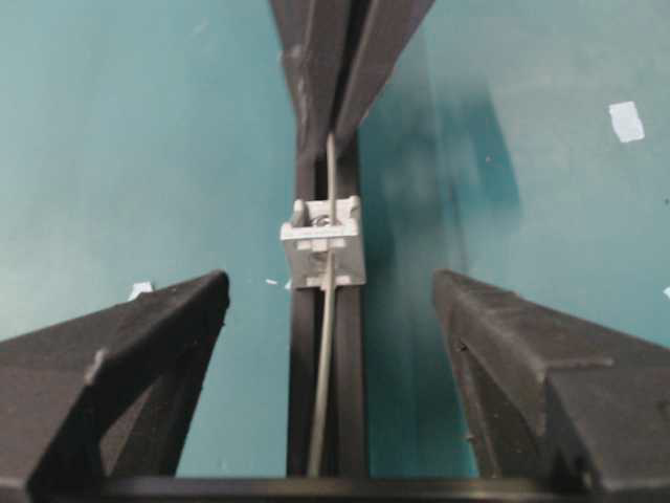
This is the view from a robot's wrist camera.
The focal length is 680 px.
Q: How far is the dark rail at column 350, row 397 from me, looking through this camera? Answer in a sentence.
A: By my estimate, the dark rail at column 350, row 397 is 173 millimeters from the camera.
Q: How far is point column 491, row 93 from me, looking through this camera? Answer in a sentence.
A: By my estimate, point column 491, row 93 is 264 millimeters from the camera.
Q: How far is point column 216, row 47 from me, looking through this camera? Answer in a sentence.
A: By my estimate, point column 216, row 47 is 291 millimeters from the camera.
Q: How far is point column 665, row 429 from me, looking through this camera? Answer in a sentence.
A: By my estimate, point column 665, row 429 is 69 millimeters from the camera.
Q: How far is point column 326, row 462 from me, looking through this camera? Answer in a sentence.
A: By my estimate, point column 326, row 462 is 168 millimeters from the camera.
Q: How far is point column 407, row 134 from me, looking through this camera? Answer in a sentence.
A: By my estimate, point column 407, row 134 is 258 millimeters from the camera.
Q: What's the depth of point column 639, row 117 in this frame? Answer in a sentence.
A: The distance between the lens and point column 639, row 117 is 252 millimeters.
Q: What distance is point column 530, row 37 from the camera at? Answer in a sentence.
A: By my estimate, point column 530, row 37 is 277 millimeters from the camera.
